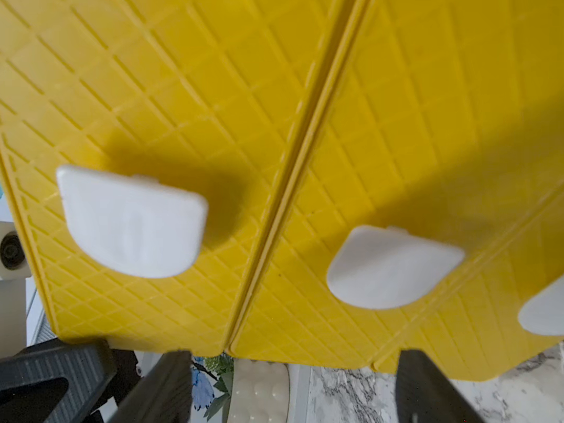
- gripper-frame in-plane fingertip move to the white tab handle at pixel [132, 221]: 1.5in to the left, 1.5in up
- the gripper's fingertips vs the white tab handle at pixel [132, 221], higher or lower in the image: lower
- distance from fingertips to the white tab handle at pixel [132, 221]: 2.2in
